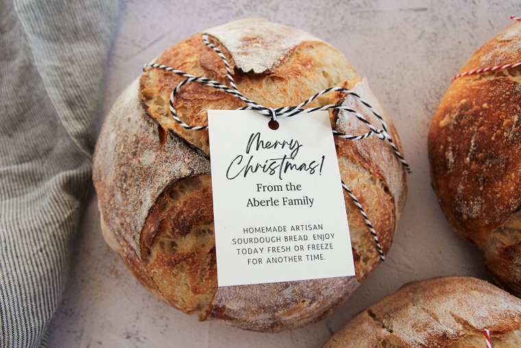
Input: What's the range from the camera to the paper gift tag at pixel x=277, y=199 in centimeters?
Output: 41.1 centimetres
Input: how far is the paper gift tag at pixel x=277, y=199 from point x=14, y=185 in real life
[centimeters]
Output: 26.4 centimetres
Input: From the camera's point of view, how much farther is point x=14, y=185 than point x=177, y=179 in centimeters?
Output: 13.2 centimetres
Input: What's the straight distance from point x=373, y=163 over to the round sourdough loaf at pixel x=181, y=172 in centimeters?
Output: 13.3 centimetres
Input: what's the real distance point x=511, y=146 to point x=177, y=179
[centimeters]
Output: 23.9 centimetres
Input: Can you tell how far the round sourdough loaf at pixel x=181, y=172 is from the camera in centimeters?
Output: 42.4 centimetres
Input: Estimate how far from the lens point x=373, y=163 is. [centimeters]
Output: 45.2 centimetres
